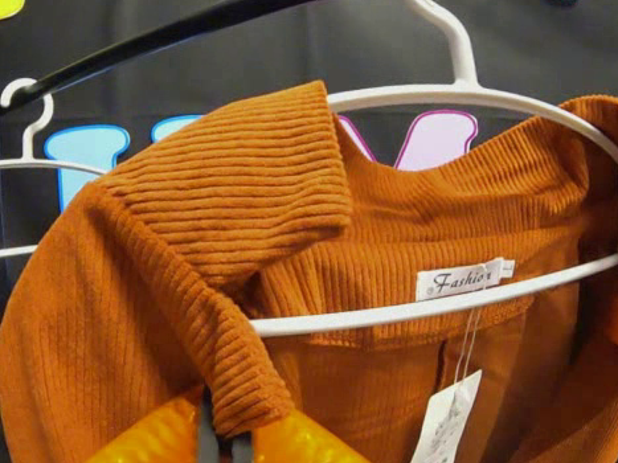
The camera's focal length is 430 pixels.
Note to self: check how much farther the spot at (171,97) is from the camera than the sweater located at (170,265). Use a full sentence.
Subtracting the depth of the sweater located at (170,265) from that of the spot at (171,97) gives 55.6cm.
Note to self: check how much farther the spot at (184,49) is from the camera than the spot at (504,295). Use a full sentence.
Subtracting the depth of the spot at (504,295) from that of the spot at (184,49) gives 48.2cm.
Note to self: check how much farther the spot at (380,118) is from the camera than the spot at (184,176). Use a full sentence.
Subtracting the depth of the spot at (184,176) from that of the spot at (380,118) gives 57.1cm.
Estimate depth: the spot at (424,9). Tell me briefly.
The spot at (424,9) sits 15.9cm from the camera.
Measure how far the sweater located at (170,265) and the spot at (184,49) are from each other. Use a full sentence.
As the crow flies, the sweater located at (170,265) to the spot at (184,49) is 69.1cm.
